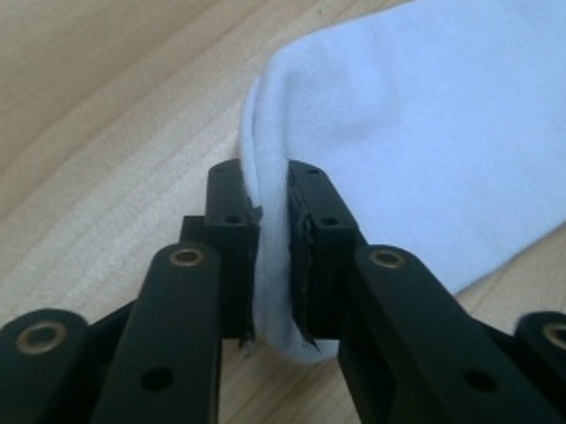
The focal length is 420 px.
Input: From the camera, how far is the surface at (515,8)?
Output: Approx. 14.6cm.
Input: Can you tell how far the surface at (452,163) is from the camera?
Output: Approx. 12.0cm.
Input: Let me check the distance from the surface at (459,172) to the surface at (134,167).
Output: Approx. 9.1cm.
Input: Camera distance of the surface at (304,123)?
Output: Approx. 11.4cm.
